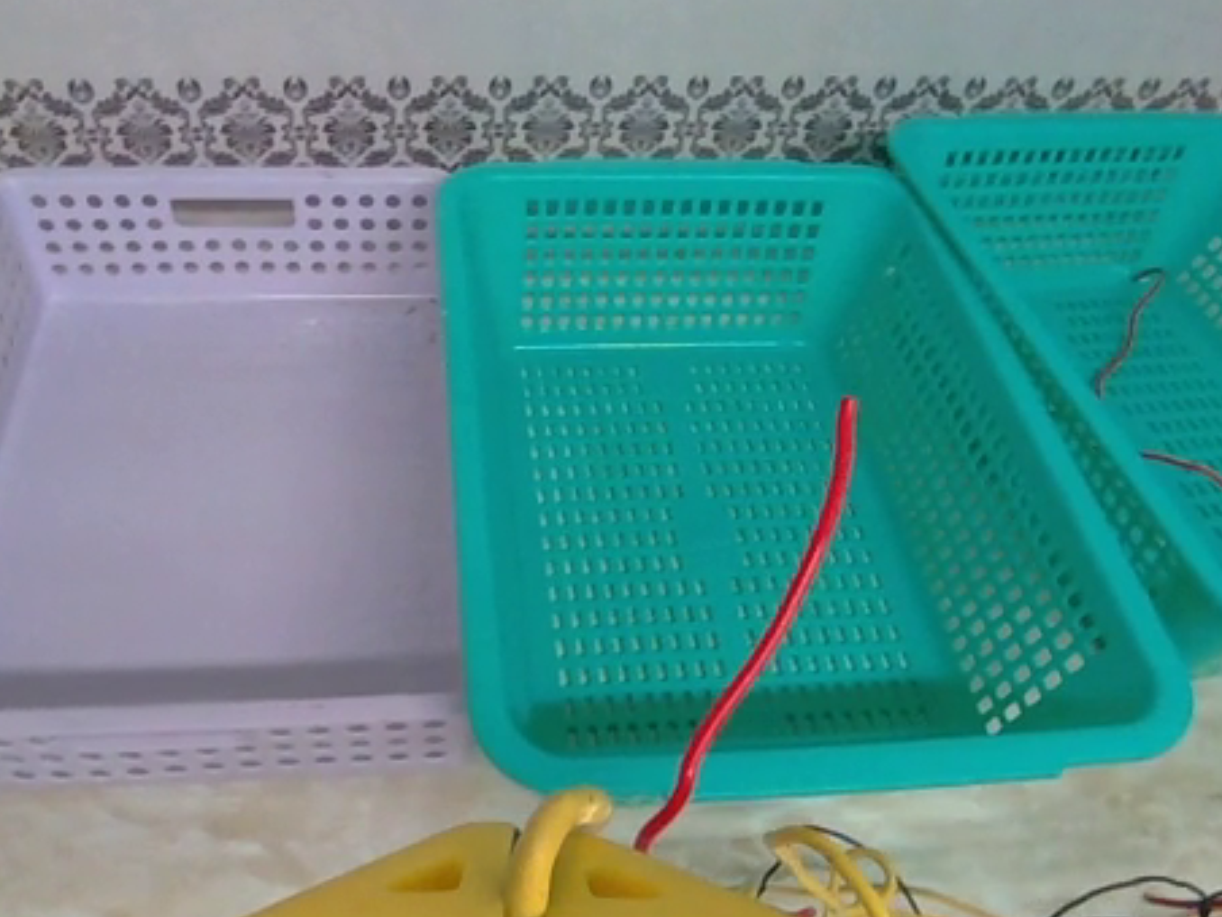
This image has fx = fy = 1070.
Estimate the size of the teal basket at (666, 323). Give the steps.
Real size ≈ 25.9 cm
Edges: (457, 491), (1067, 455)
Size in the image = sqrt((1067 - 457)^2 + (491 - 455)^2) = 611 px
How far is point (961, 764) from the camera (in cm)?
35.7
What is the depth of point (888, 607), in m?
0.518
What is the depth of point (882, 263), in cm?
58.0
